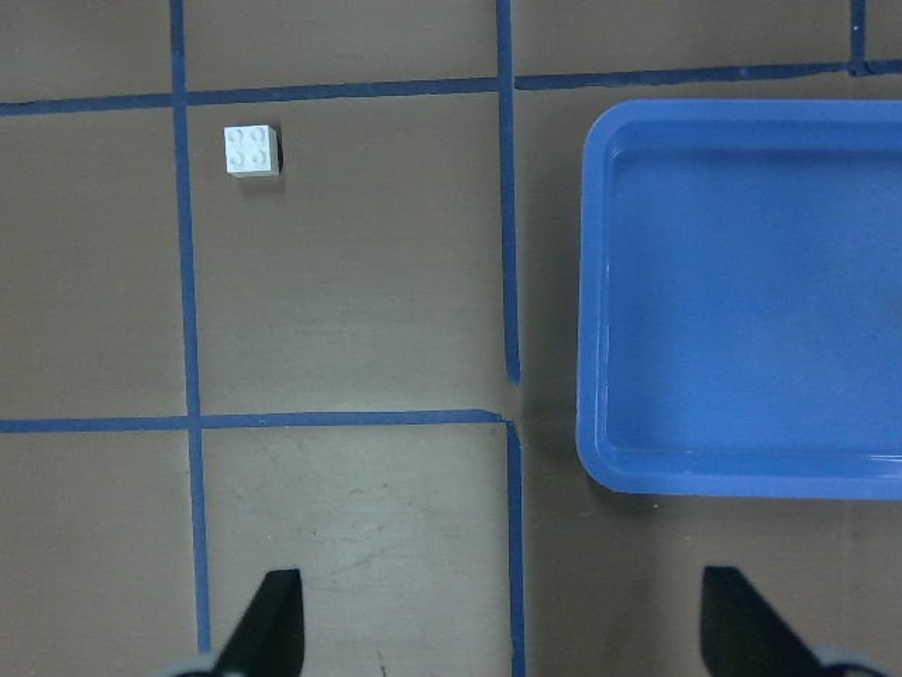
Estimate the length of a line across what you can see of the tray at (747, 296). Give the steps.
Actual size ≈ 26.4 cm
Opposite edges: (739, 100), (739, 495)
Size in pixels = 495 - 100 = 395 px
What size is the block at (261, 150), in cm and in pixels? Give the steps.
Actual size ≈ 3.9 cm
Opposite edges: (225, 152), (281, 150)
Size in pixels = sqrt((281 - 225)^2 + (152 - 150)^2) = 56 px
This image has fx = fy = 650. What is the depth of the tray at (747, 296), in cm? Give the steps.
Depth = focal length * actual size / size in pixels = 650 * 26.4 / 395 = 43.4 cm
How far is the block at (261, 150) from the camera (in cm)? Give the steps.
Depth = focal length * actual size / size in pixels = 650 * 3.9 / 56 = 45.3 cm
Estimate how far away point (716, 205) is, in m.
0.463
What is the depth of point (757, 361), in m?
0.467
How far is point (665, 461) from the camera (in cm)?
46.2
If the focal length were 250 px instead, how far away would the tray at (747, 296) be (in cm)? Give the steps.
Depth = focal length * actual size / size in pixels = 250 * 26.4 / 395 = 16.7 cm
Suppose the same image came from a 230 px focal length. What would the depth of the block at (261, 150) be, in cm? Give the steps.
Depth = focal length * actual size / size in pixels = 230 * 3.9 / 56 = 16.0 cm
